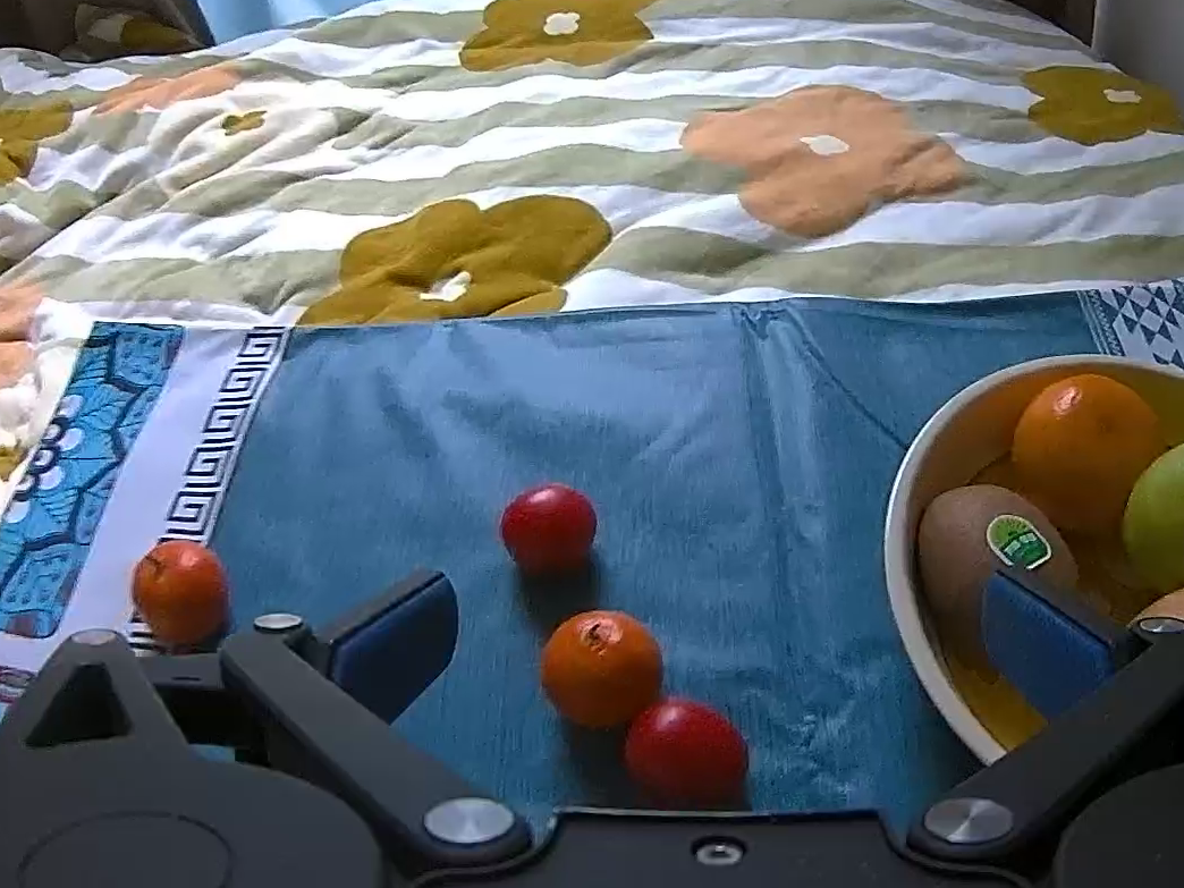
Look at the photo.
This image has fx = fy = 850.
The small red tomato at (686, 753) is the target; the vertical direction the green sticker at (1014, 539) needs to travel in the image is down.
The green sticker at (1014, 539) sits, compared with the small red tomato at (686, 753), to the right in the photo.
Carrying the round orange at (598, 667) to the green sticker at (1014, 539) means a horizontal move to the right in the frame.
